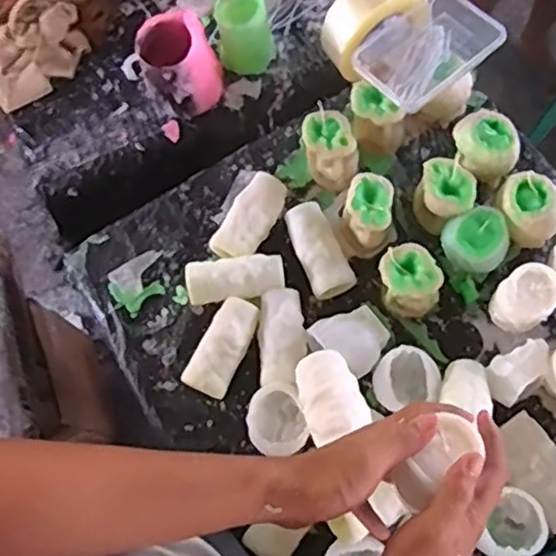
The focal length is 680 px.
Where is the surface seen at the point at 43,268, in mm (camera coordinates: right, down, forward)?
(-536, -22, 1588)

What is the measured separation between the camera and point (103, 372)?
146.4cm

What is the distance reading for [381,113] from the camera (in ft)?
2.647

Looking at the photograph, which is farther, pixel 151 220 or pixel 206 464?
pixel 151 220

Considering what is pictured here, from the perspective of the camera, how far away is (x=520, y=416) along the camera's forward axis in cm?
72.0

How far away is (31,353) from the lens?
1.145m

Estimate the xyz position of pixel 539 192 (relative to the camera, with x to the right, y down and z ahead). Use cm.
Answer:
(29.7, -9.7, 75.7)

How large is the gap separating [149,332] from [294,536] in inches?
11.42

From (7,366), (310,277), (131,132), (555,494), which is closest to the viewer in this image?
(555,494)

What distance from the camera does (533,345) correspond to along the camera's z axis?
2.332 ft

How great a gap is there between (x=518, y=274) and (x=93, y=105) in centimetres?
59.5

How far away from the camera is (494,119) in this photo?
2.602ft

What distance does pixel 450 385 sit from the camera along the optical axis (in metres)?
0.706

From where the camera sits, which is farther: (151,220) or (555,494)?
(151,220)

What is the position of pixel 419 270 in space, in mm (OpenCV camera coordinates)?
(157, -8, 746)

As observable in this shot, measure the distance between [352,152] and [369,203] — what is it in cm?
7.4

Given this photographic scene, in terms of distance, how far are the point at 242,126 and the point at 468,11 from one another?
1.048ft

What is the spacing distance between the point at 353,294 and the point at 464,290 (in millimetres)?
133

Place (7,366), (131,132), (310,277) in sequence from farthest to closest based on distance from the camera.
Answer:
1. (7,366)
2. (131,132)
3. (310,277)

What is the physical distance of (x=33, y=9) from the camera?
0.934m

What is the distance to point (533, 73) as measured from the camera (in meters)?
1.585

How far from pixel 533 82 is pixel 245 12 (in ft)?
3.265

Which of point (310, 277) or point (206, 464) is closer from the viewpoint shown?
point (206, 464)
